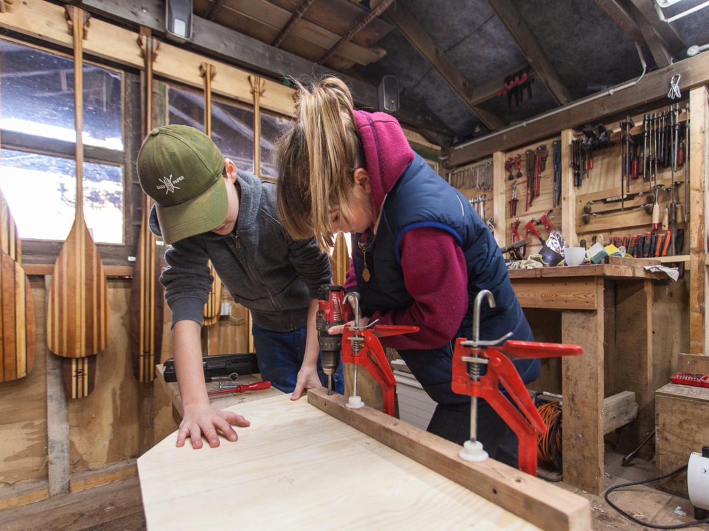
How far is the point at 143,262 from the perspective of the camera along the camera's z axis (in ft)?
7.46

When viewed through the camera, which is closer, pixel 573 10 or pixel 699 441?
pixel 699 441

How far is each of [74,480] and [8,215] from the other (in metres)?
1.41

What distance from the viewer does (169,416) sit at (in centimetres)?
241

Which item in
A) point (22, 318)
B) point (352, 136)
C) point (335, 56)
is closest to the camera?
point (352, 136)

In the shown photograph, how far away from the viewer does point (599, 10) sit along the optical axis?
2327mm

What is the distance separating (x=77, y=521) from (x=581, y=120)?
145 inches

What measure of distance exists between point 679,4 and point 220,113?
9.36ft

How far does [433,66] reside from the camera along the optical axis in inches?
114

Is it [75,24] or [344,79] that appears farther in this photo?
[344,79]

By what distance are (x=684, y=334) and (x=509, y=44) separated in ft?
7.37

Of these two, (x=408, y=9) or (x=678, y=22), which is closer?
(x=678, y=22)

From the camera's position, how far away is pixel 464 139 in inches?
143

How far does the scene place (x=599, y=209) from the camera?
256cm

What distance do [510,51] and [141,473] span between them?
3.25 m

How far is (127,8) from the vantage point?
2.31 m

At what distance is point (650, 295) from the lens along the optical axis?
2078 mm

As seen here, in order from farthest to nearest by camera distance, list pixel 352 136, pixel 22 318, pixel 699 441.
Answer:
pixel 22 318, pixel 699 441, pixel 352 136

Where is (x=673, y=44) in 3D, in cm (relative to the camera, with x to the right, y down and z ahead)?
(194, -135, 226)

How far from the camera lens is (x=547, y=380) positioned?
2428 millimetres

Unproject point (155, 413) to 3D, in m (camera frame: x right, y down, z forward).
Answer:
(-1.18, 0.88, 2.36)

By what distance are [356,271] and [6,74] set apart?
231cm

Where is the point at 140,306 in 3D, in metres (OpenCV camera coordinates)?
(-1.21, 0.23, 2.24)
